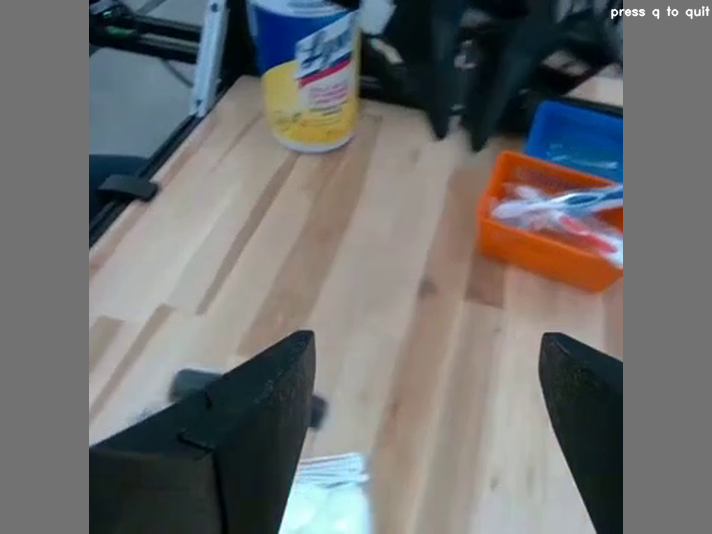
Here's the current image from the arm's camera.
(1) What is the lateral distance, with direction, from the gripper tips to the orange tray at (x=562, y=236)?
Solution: 15.7 cm right or so.
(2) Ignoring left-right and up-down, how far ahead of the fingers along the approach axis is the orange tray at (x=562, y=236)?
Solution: Roughly 34.0 cm.
